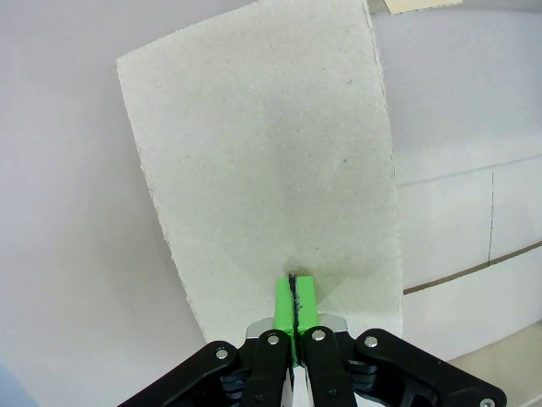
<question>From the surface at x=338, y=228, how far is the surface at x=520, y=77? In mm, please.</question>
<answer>222 millimetres.</answer>
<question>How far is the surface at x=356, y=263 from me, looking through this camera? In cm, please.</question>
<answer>14.4 centimetres.</answer>
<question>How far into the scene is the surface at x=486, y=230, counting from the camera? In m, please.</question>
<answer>0.252 metres.</answer>
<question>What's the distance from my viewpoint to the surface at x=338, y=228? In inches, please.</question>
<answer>5.5 inches.</answer>
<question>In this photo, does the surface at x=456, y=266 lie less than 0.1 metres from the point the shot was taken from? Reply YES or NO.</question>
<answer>NO.</answer>
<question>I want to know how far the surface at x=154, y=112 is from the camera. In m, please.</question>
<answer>0.134 metres.</answer>
